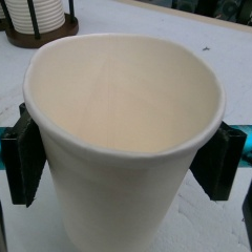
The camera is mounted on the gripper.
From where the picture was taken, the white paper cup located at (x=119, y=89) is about 0.109 m away.
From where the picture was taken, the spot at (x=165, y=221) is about 0.141 m away.
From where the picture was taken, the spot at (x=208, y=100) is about 0.084 m away.
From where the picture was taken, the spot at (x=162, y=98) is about 0.102 m away.
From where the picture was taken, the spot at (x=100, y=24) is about 0.350 m away.
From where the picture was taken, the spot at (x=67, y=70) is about 0.094 m away.
